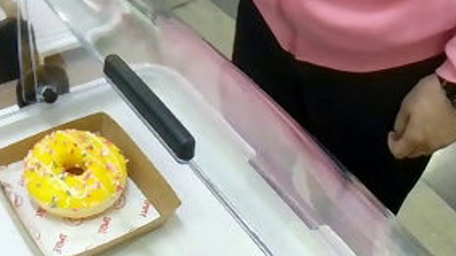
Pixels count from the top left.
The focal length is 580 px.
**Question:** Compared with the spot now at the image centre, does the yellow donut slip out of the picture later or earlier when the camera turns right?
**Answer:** earlier

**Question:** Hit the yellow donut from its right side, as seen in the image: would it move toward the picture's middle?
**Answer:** no

